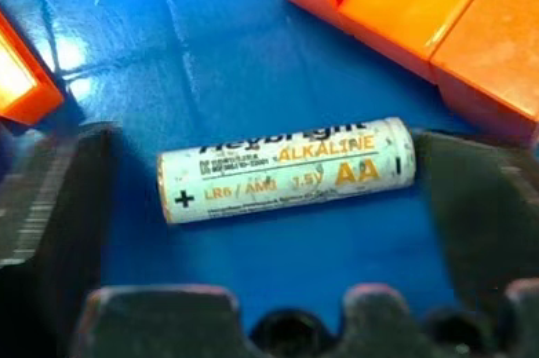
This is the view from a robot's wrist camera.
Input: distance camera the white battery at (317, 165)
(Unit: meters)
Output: Roughly 0.095 meters
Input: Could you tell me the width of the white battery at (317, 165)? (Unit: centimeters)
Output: Roughly 1.3 centimeters
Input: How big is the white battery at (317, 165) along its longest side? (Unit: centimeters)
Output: Roughly 4.5 centimeters
